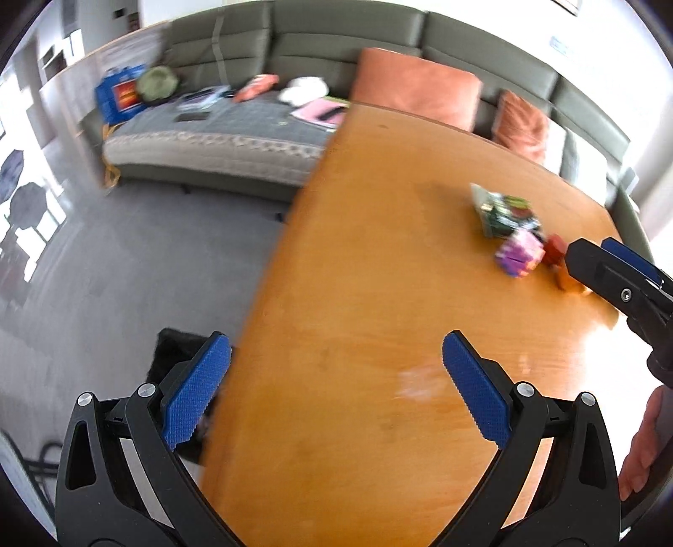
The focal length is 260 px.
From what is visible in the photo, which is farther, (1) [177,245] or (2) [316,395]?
(1) [177,245]

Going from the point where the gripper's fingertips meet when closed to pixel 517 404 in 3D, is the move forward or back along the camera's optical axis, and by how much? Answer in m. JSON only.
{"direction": "back", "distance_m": 0.072}

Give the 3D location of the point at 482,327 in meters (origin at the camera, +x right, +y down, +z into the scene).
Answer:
(0.138, 0.056, 0.217)

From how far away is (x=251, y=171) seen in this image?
845mm

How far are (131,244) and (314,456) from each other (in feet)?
4.415

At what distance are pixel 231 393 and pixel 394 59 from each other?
120.5cm

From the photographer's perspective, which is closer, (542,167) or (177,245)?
(542,167)

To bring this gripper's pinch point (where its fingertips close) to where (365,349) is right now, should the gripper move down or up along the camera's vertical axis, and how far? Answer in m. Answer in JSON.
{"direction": "down", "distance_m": 0.029}

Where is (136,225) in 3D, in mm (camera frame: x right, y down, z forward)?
(-1058, -230, 1061)

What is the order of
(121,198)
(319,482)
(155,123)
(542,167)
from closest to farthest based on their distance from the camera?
1. (319,482)
2. (542,167)
3. (155,123)
4. (121,198)

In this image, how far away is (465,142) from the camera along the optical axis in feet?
1.335

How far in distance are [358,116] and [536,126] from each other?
101.3 centimetres

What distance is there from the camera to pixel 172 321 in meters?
0.840

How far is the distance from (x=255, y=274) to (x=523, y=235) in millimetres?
911

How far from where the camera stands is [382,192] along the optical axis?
0.299m

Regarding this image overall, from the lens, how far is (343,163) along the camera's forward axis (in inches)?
12.70

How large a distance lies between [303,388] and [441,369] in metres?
0.113

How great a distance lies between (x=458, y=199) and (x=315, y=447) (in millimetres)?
321

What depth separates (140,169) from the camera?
963 millimetres

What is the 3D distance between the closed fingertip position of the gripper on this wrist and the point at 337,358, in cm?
7.2

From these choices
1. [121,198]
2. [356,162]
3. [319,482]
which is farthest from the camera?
[121,198]

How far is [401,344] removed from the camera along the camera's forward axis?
0.669 feet

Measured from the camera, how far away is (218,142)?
2.556 ft

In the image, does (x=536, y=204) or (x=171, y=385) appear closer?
(x=171, y=385)

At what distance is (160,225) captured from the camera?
1.069 m

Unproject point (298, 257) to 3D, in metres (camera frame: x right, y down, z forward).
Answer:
(-0.037, -0.011, 0.239)

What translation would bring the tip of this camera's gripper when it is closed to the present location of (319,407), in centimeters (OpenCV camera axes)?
(-1.3, 6.6, 4.2)
